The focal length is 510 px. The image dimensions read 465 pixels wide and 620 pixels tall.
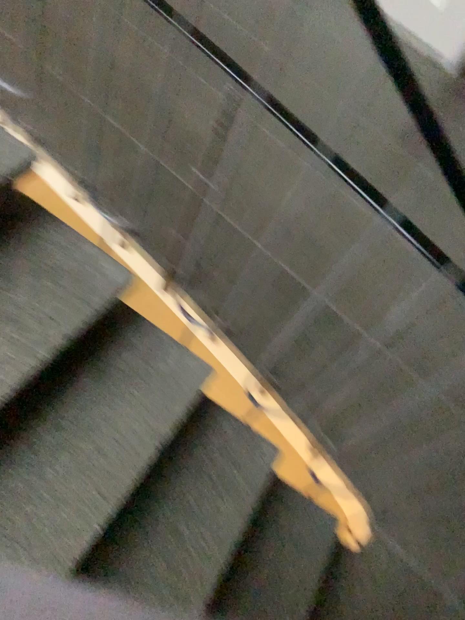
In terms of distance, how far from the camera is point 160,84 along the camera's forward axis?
9.03 ft

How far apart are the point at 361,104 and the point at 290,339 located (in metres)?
2.09

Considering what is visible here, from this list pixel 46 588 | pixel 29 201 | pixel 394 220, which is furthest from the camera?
pixel 394 220

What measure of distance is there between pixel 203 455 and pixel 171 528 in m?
0.21

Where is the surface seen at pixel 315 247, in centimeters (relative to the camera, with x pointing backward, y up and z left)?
(-246, 27, -40)

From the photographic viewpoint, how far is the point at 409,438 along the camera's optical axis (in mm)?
2035

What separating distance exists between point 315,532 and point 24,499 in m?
0.88

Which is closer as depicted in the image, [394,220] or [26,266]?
[26,266]

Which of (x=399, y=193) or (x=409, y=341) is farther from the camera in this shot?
(x=399, y=193)

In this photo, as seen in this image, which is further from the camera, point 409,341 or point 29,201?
point 409,341

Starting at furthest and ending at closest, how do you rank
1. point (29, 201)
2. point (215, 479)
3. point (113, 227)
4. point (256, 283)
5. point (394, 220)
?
point (394, 220)
point (256, 283)
point (113, 227)
point (215, 479)
point (29, 201)

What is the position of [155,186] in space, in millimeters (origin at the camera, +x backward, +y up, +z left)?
(-2338, 536, 351)

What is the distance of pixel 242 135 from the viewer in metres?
2.76

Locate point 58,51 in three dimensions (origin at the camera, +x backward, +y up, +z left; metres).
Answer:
(-2.57, 1.27, 0.87)

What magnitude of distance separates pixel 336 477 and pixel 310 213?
4.24ft

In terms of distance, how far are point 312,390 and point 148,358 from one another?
0.81 meters

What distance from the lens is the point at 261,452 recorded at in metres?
1.46

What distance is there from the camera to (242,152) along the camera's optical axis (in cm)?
268

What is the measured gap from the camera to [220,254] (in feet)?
7.34

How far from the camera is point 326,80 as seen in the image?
344 centimetres

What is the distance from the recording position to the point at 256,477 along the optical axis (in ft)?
4.64

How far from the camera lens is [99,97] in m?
2.63

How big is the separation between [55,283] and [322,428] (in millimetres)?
1174
